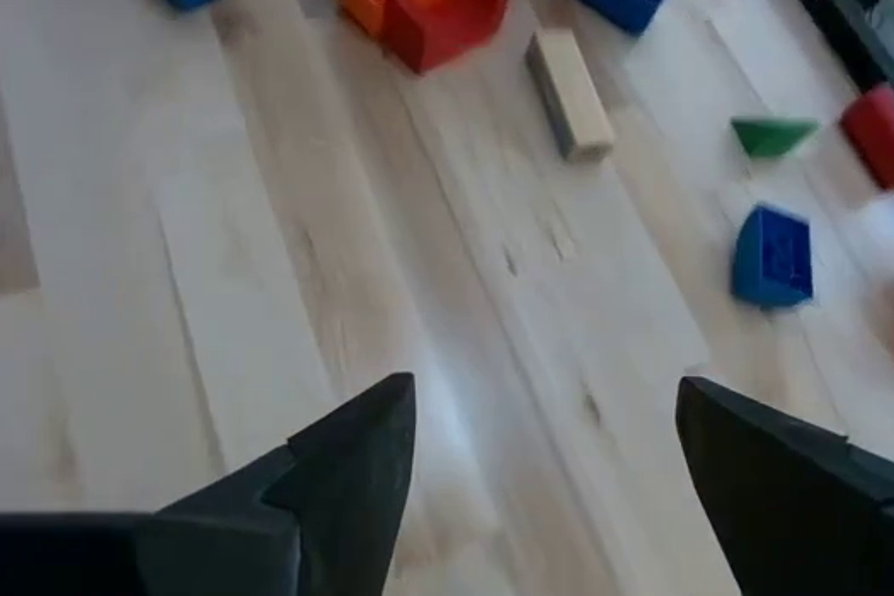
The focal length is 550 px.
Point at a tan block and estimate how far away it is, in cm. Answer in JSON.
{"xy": [571, 92], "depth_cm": 29.3}
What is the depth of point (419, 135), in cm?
27.4
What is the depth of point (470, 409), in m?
0.230
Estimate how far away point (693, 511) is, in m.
0.240
